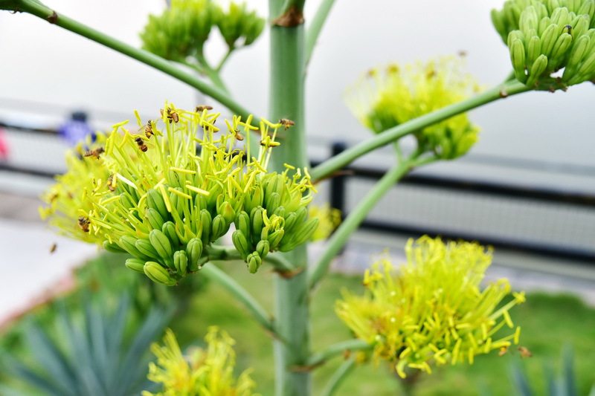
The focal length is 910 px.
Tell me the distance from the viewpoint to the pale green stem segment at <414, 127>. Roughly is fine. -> It's about 91 centimeters away.
